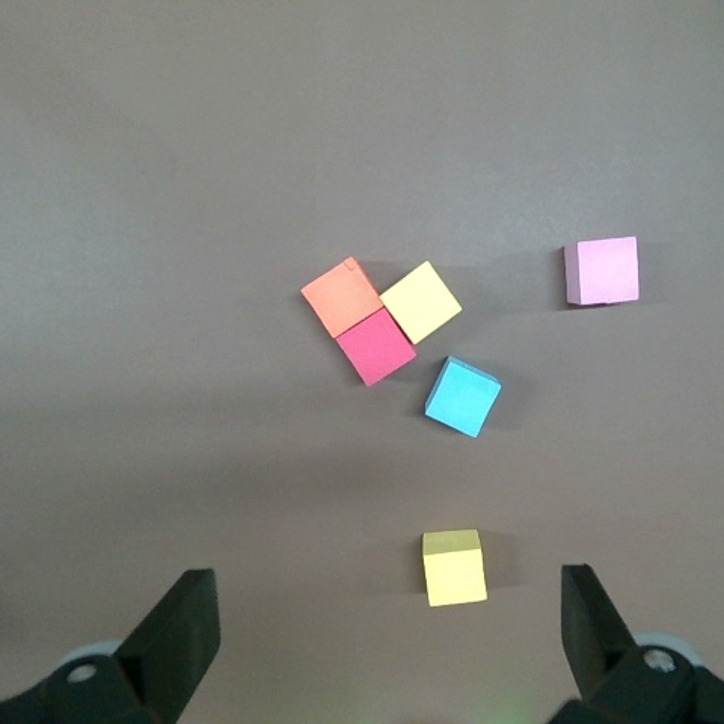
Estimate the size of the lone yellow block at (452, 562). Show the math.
True size ≈ 7.7 cm
Endpoints: (449, 531), (457, 603)
Size in the image = √((457 - 449)² + (603 - 531)²) = 72 px
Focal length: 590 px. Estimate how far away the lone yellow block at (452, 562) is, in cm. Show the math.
Distance from the camera = focal length · true size / size in the image = 590 · 7.7 / 72 = 63.1 cm
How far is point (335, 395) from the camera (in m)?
0.66
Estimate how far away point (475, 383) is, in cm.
59.7
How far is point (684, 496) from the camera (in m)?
0.67
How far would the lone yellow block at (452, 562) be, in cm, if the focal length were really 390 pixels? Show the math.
Distance from the camera = focal length · true size / size in the image = 390 · 7.7 / 72 = 41.7 cm
